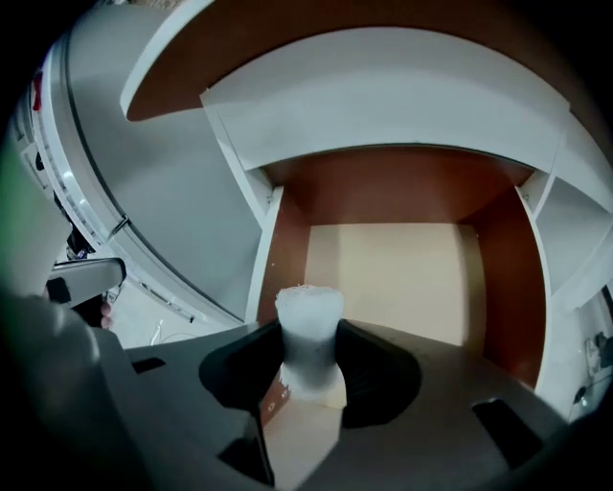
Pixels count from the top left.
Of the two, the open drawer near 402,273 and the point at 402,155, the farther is the open drawer near 402,273.
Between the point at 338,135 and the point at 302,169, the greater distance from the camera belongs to the point at 302,169.
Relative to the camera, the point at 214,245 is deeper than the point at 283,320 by 408 mm.
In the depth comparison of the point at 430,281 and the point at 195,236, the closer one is the point at 430,281.
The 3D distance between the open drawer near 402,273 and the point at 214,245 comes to 586 mm.
